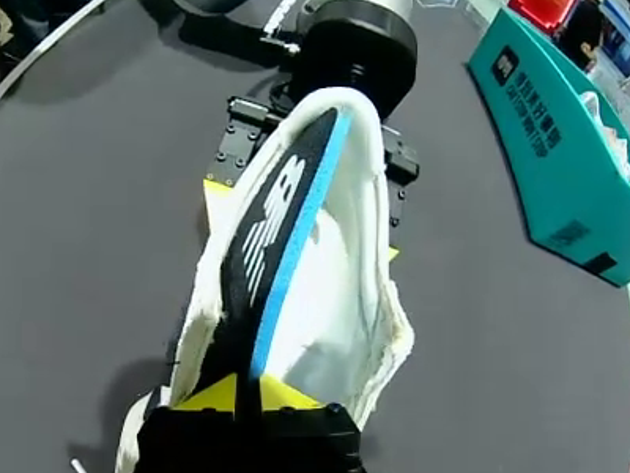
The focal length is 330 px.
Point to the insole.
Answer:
[281, 229]

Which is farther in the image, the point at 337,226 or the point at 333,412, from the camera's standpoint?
the point at 337,226

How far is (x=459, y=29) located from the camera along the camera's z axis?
637 millimetres

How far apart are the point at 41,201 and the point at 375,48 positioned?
25.5cm

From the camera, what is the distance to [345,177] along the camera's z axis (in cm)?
15.8

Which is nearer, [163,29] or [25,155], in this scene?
[25,155]

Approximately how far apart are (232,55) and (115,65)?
0.13 m

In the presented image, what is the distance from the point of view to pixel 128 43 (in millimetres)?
307

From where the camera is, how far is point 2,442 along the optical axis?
0.356 ft

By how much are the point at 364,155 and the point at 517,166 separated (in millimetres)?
329

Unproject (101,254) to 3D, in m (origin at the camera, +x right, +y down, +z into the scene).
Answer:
(-0.142, 0.011, 0.191)

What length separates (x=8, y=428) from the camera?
0.12 m

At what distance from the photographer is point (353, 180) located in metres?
0.16

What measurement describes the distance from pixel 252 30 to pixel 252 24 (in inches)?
0.83

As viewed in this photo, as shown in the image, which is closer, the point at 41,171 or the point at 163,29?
the point at 41,171

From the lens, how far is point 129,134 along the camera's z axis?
9.56 inches

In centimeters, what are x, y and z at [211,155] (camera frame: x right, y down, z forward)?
(-8.1, -6.6, 25.4)

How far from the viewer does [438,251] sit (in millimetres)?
274
